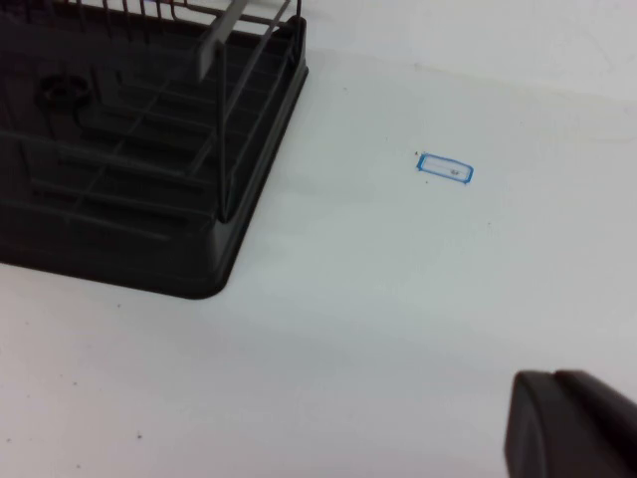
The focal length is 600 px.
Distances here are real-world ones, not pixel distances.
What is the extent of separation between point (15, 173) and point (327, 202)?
167mm

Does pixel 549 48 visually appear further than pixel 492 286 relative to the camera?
Yes

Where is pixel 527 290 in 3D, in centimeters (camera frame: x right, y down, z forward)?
(11.6, 2.4, 32.3)

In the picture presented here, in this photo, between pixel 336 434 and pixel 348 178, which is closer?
pixel 336 434

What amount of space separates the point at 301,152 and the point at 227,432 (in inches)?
7.47

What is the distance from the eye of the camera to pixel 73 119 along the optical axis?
363 millimetres

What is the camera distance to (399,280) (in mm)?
313

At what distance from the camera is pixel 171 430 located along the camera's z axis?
239mm

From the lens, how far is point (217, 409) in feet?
0.814

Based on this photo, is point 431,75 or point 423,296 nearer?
point 423,296

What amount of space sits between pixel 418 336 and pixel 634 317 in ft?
0.407

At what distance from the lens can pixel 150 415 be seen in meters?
0.242

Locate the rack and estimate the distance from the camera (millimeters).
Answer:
(129, 169), 331 millimeters

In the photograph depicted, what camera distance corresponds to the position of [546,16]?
452mm

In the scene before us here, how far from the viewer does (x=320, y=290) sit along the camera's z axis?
30.0cm

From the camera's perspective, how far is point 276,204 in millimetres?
338

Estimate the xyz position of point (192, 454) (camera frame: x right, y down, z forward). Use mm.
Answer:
(-46, 81, 234)

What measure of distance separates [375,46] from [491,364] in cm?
29.1
